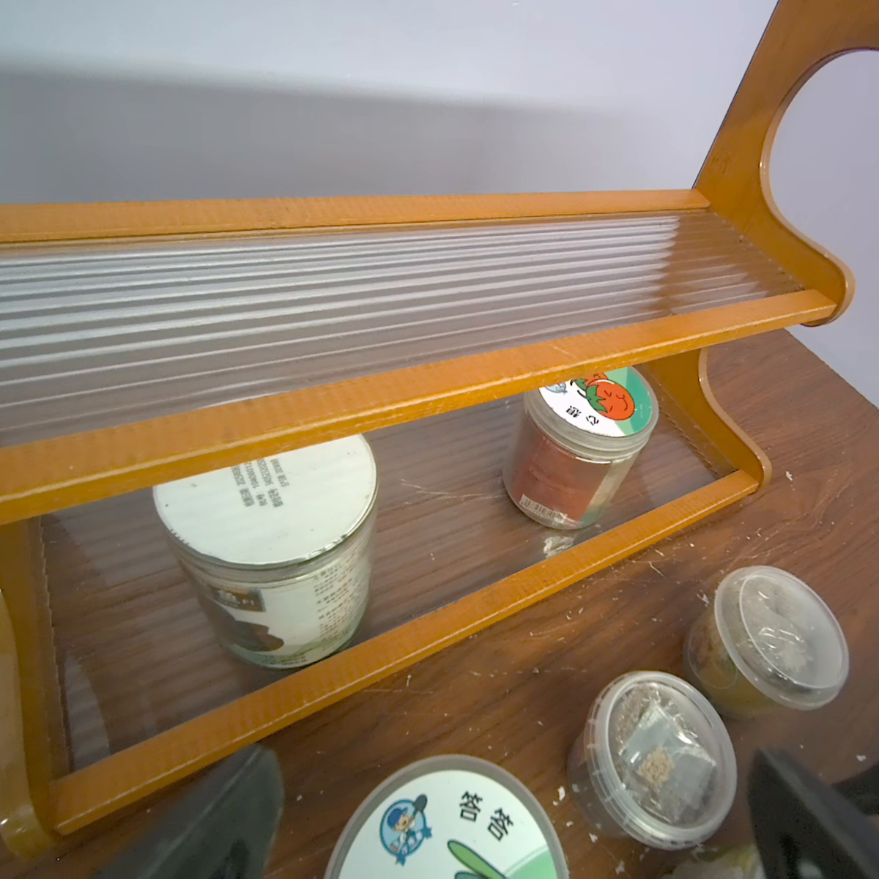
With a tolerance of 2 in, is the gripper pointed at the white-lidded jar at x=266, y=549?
no
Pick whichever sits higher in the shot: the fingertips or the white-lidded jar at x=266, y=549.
the white-lidded jar at x=266, y=549
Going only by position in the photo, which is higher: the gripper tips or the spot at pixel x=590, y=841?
the gripper tips
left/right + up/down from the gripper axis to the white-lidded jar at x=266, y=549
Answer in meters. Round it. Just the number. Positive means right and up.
[-0.09, -0.02]
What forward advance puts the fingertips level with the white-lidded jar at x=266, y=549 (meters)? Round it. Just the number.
0.09
